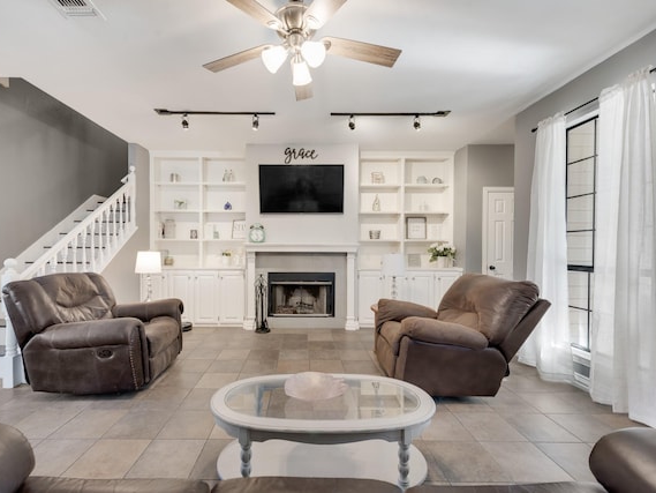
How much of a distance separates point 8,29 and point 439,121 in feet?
13.3

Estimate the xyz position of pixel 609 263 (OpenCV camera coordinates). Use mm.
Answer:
(2103, 130, 2798)

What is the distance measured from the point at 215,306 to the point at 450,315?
3.52 meters

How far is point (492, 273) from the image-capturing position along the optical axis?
214 inches

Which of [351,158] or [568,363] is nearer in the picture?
[568,363]

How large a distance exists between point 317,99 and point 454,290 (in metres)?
2.36

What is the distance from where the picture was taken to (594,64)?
3071mm

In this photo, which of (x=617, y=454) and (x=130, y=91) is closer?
(x=617, y=454)

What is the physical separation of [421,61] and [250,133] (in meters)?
2.59

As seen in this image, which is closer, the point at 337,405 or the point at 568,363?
the point at 337,405

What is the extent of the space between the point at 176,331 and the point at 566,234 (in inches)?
155

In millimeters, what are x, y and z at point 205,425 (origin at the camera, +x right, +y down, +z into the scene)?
(-838, 1222, 2451)

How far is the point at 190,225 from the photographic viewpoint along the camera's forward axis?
5895 mm

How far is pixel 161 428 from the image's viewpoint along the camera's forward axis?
2395mm

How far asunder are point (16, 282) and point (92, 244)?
162 cm

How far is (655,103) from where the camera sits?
260 centimetres

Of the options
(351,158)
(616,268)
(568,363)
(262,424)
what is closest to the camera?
(262,424)

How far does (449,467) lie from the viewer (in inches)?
79.8

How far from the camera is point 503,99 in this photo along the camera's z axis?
3.76 meters

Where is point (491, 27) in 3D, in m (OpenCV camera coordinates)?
(1.10, -1.48, 2.50)

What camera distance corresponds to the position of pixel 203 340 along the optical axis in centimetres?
470

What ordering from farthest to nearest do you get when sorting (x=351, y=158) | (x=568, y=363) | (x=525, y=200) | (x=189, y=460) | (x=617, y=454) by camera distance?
(x=351, y=158)
(x=525, y=200)
(x=568, y=363)
(x=189, y=460)
(x=617, y=454)

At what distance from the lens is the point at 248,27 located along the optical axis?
7.96 feet
